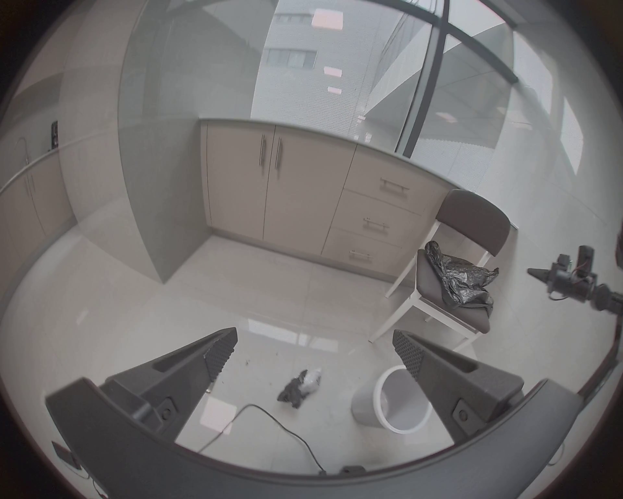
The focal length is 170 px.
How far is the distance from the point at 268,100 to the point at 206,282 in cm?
130.8

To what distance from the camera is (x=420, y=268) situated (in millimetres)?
613

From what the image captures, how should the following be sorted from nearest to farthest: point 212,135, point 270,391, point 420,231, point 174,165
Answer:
point 270,391 < point 174,165 < point 212,135 < point 420,231

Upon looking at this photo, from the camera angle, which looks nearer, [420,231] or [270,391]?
[270,391]

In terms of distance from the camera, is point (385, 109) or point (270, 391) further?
point (385, 109)

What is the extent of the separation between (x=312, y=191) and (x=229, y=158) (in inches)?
18.40

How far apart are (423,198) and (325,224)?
538 mm

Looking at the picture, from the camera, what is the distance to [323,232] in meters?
0.942

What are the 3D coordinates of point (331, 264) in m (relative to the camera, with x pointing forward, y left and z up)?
(1.158, -0.140, -0.108)

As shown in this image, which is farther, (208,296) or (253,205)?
(253,205)

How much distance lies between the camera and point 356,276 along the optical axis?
1140 millimetres

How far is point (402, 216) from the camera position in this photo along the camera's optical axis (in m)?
0.809

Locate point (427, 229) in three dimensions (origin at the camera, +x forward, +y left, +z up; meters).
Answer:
(0.827, -0.656, 0.109)

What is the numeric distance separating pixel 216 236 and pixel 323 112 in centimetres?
116.3

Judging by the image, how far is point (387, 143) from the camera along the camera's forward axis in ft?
3.300

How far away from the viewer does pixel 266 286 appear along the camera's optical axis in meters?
0.914

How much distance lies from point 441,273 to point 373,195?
1.529 feet

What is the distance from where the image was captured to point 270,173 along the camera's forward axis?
30.59 inches

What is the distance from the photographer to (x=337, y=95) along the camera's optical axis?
872 millimetres

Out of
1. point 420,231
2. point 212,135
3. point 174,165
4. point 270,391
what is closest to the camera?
point 270,391

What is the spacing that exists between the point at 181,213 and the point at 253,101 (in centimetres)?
98.5

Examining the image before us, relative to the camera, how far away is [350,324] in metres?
0.835

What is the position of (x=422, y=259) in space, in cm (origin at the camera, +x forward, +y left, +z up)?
(67.6, -50.5, -4.5)
